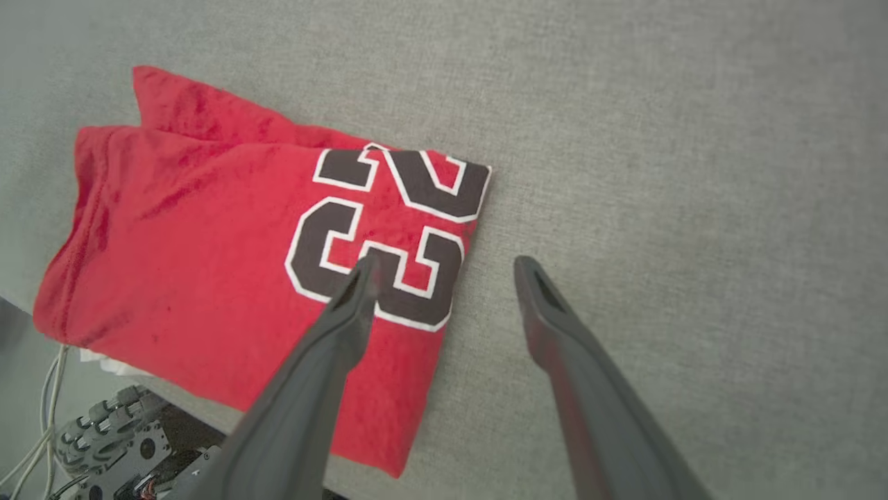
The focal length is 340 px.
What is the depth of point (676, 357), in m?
0.15
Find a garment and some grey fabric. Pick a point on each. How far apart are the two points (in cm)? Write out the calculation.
Garment: pixel (238, 202), depth ~ 17.0 cm
Grey fabric: pixel (673, 120), depth ~ 16.3 cm
Gap across the image ~ 22.0 cm
Depth gap = 17.0 - 16.3 = 0.7 cm
Distance = sqrt(gap across the image**2 + depth gap**2) = sqrt(22.0**2 + 0.7**2) = 22.0 cm
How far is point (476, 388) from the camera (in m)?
0.16
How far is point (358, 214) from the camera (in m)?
0.15
